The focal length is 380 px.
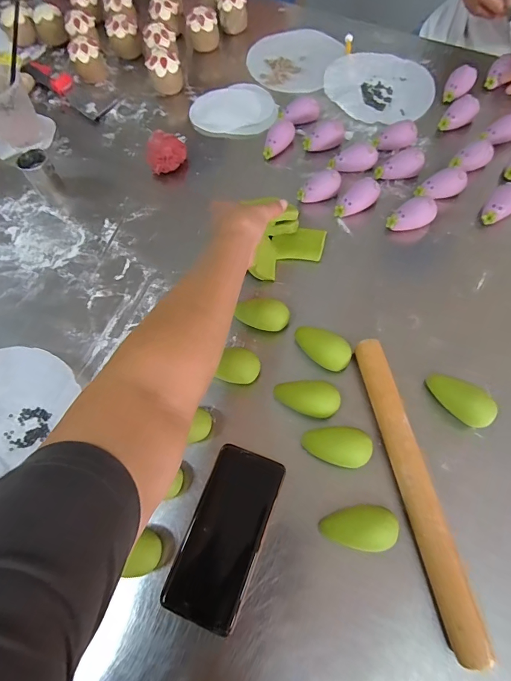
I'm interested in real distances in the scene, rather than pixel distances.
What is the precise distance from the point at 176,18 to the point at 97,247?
55.3 cm

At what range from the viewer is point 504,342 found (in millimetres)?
462

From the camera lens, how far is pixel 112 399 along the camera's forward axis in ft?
0.81

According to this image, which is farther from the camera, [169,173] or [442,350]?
[169,173]

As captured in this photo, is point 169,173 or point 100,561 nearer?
point 100,561

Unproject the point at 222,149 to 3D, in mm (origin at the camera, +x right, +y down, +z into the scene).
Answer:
(-54, -313, 622)

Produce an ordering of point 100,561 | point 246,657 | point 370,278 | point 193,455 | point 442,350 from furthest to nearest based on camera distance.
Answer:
point 370,278 > point 442,350 > point 193,455 > point 246,657 > point 100,561

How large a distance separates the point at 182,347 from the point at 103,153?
1.667 feet

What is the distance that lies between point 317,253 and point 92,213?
348 mm

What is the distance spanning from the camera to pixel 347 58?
0.70m

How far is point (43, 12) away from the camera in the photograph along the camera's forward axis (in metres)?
0.74

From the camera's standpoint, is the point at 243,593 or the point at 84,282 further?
the point at 84,282

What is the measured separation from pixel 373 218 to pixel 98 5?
76.7cm

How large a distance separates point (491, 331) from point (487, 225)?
17.0 centimetres

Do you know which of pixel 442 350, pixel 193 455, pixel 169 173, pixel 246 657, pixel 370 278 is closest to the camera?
pixel 246 657

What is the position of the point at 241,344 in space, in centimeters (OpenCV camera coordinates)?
(-1.8, 0.5, 48.2)

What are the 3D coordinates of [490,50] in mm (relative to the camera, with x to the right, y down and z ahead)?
(484, -598, 782)

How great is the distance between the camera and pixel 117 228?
1.875 feet

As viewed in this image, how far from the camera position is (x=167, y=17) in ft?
2.44

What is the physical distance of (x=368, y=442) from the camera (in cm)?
39.4

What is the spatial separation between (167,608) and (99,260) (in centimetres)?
43.7

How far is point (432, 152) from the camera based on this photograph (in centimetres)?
61.9

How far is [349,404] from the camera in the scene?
438 mm
